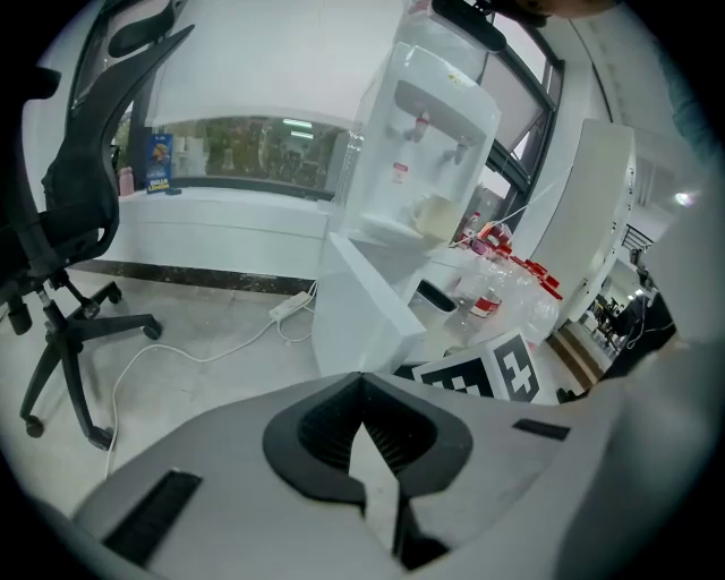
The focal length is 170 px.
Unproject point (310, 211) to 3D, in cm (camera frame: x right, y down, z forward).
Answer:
(-18.5, -29.2, 58.8)

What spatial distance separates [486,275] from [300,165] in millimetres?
1170

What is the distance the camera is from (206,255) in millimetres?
559

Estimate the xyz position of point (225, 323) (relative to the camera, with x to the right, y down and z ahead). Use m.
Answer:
(-0.503, 0.125, 0.537)

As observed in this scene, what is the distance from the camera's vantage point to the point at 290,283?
2.424 ft

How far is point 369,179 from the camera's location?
1.050 ft

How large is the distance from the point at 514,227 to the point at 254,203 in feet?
5.875

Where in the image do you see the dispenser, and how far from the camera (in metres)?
[426, 147], 0.307 metres

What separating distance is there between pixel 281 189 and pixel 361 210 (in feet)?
2.144

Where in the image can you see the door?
(363, 306)

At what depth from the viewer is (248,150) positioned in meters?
0.650

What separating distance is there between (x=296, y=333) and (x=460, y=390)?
0.599m

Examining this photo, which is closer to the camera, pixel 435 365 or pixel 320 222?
pixel 435 365

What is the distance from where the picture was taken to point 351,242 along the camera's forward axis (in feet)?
1.268

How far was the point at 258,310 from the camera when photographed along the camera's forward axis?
637mm

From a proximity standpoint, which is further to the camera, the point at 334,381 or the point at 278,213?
the point at 278,213

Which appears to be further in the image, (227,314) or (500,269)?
(500,269)

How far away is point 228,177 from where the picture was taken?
0.641 m

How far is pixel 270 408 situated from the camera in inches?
2.46
